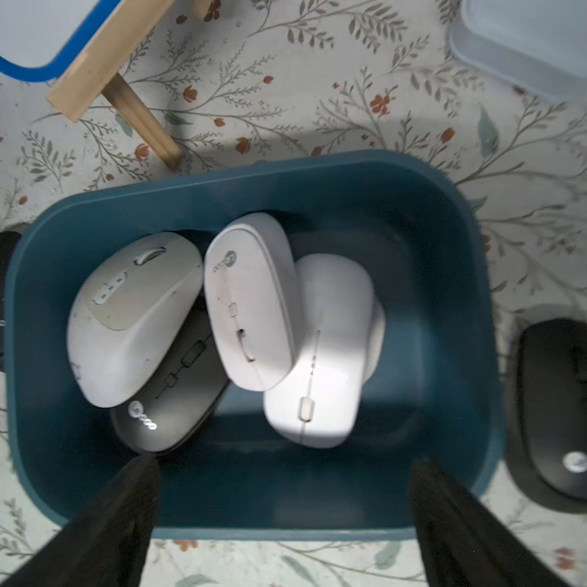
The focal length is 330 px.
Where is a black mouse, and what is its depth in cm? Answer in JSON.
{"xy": [570, 388], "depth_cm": 17.3}
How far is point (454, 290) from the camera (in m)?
0.168
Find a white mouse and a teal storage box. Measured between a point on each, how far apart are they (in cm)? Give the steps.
White mouse: pixel (133, 302), depth ≈ 18.5 cm
Teal storage box: pixel (368, 206), depth ≈ 19.9 cm
Difference across the image ≈ 14.5 cm
Depth difference = 19.9 - 18.5 = 1.4 cm
Straight-line distance = √(difference across the image² + depth difference²) = √(14.5² + 1.4²) = 14.6 cm
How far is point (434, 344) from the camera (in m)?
0.200
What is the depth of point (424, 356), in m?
0.207
